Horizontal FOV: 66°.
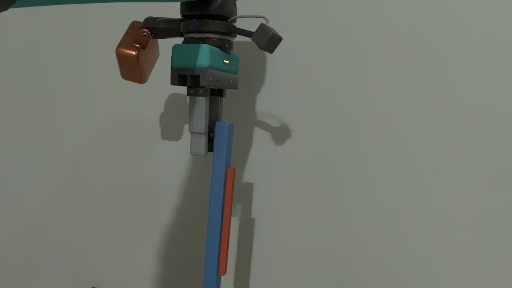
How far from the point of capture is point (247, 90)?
27.89 inches

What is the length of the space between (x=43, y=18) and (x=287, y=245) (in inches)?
26.67

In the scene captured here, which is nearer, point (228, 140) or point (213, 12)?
point (213, 12)

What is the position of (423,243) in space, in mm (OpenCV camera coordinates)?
(278, 165, 650)

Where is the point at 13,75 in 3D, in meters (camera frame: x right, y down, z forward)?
(-0.527, -0.149, 0.850)

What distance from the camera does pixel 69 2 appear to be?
261mm

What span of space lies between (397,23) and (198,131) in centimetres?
37.9

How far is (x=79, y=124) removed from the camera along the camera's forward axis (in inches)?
32.10

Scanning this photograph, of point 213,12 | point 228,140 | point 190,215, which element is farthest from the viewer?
point 190,215

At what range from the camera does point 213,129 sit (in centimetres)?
51.7

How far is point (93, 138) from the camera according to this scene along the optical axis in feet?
2.655

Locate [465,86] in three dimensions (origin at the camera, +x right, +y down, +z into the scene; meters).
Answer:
(0.327, -0.090, 0.611)

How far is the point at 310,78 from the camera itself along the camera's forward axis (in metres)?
0.675

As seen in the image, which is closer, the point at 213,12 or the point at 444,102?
the point at 213,12

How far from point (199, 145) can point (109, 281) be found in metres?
0.517

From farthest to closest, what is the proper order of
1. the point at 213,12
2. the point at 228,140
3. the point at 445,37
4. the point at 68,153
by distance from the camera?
the point at 68,153, the point at 445,37, the point at 228,140, the point at 213,12

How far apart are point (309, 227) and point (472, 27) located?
41.7 cm

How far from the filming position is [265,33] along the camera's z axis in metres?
0.440

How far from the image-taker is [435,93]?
623mm

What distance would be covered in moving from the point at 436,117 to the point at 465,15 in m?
0.160

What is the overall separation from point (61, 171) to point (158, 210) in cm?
24.1

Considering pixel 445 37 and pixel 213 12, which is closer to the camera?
pixel 213 12

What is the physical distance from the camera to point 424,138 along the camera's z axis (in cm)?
63.4
